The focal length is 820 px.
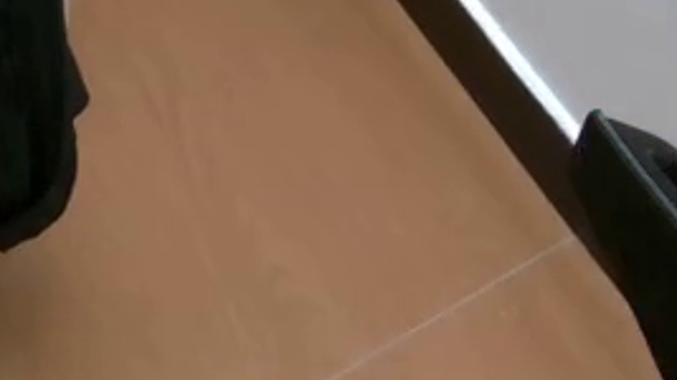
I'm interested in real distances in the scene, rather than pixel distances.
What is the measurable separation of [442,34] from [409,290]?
11.57 inches

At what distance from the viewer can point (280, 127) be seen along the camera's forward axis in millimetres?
893

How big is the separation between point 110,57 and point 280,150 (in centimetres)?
21.9

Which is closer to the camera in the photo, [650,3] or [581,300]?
[650,3]

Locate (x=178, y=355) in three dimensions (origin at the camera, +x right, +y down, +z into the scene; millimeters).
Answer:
(-153, 159, 775)

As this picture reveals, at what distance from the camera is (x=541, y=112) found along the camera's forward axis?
0.866m

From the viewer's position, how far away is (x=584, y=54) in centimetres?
79.1

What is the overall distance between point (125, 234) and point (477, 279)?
1.183 feet

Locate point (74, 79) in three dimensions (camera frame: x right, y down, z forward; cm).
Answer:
(-15.3, -6.4, 46.1)

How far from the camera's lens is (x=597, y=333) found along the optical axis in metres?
0.864

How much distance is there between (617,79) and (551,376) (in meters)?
0.290

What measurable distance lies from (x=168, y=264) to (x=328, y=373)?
0.618 feet

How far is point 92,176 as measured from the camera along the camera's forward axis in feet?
2.721

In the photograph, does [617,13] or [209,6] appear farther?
[209,6]

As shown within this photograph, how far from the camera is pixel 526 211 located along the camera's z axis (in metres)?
0.905

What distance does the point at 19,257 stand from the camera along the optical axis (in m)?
0.781

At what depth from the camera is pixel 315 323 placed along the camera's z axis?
815 millimetres

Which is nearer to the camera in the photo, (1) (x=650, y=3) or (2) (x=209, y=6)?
(1) (x=650, y=3)

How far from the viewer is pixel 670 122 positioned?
74.5cm

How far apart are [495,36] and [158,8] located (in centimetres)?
37.4

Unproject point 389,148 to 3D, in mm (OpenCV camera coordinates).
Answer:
(53, -45, 908)
